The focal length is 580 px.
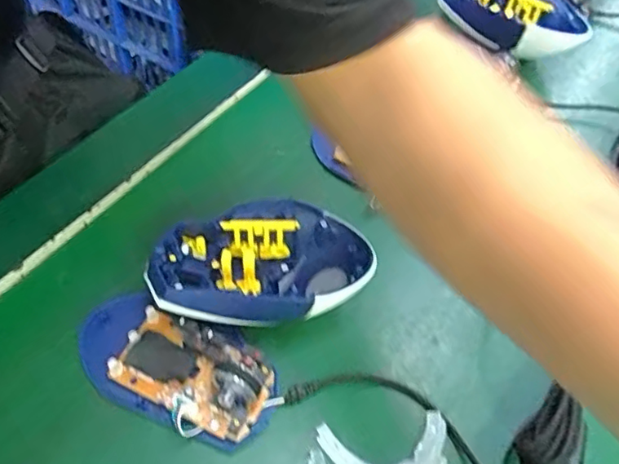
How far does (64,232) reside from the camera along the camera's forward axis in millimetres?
350

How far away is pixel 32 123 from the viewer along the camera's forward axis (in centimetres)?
42.6

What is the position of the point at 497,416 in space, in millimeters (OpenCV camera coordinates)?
(96, 95, 311)

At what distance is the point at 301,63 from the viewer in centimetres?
22.9

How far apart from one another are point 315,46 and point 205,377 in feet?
0.570

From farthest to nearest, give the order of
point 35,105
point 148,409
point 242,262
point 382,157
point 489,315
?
point 35,105 > point 242,262 > point 148,409 > point 382,157 > point 489,315

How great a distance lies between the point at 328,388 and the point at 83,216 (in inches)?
7.34

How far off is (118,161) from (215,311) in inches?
5.59

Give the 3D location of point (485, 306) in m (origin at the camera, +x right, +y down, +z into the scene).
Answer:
(0.061, 0.026, 0.212)

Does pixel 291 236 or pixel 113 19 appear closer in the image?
pixel 291 236

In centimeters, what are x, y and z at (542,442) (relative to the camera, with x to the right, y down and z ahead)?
(11.1, 10.1, 29.2)

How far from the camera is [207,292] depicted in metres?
0.299

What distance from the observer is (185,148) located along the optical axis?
0.392 metres

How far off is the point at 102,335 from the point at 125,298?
2.5 cm

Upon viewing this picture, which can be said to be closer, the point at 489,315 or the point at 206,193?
the point at 489,315

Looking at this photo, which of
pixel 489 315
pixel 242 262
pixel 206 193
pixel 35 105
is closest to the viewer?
pixel 489 315

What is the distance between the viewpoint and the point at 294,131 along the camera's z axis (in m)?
0.418

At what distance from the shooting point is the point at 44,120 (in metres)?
0.434

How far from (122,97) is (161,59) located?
0.222 m

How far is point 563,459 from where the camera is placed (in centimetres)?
28.8

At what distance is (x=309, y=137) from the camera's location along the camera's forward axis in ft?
1.372

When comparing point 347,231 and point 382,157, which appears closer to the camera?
point 382,157

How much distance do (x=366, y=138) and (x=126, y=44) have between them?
21.94 inches
